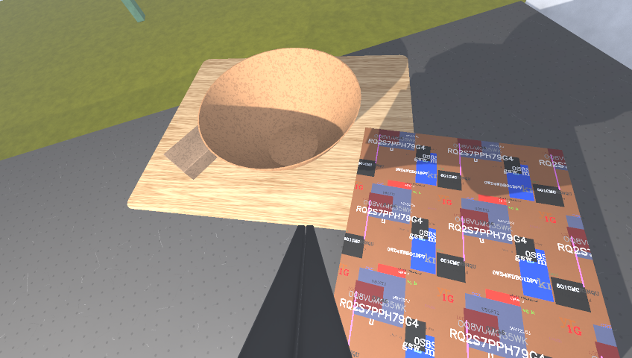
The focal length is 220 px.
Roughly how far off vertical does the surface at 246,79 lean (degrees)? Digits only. 30
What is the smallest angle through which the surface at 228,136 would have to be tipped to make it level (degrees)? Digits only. 58
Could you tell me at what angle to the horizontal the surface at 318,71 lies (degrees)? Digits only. 60
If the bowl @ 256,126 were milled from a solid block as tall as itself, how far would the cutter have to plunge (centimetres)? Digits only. 8
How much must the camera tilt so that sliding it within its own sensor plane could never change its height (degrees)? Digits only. 28
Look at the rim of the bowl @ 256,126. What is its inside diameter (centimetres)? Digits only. 17
